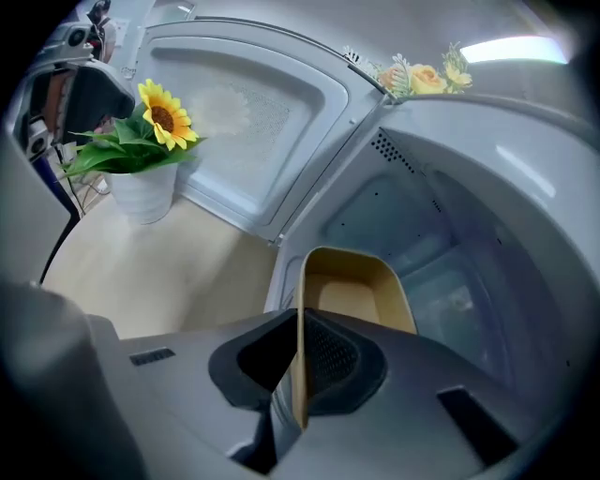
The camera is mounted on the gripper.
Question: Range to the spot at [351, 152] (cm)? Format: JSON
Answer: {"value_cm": 12.2}

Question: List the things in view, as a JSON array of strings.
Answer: ["gripper", "tan open-topped container", "microwave-like appliance with open door", "sunflower in white pot", "peach and yellow flowers", "light surface", "bright light", "dark equipment at upper left"]

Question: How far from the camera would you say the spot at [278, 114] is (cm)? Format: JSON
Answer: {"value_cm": 11.7}

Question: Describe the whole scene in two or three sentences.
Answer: A wrist-style camera looks down over a gripper at a tan, open-topped container in front of what looks like an open microwave. The appliance door is swung out to the left, next to a potted artificial-looking sunflower on a light surface. More flowers sit on top of the appliance, and a bright light shows at the upper right.

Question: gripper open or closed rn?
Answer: Closed on the container's wall

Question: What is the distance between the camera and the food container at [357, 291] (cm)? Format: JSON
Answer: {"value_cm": 15.0}

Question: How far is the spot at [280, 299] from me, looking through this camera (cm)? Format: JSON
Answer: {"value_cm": 14.7}

